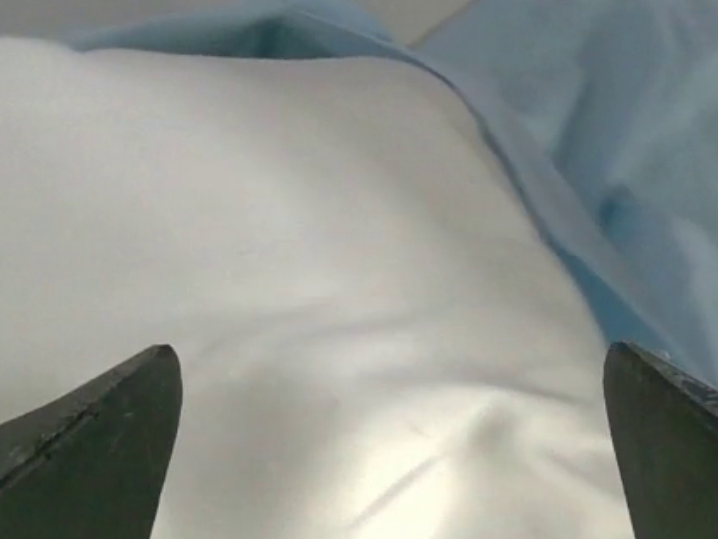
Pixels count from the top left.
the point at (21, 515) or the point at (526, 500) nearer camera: The point at (21, 515).
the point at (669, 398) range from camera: 0.111 m.
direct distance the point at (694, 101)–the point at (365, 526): 0.530 m.
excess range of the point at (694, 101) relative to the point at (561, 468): 0.392 m.
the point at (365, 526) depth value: 0.186 m.
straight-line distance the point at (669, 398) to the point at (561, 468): 0.094 m.
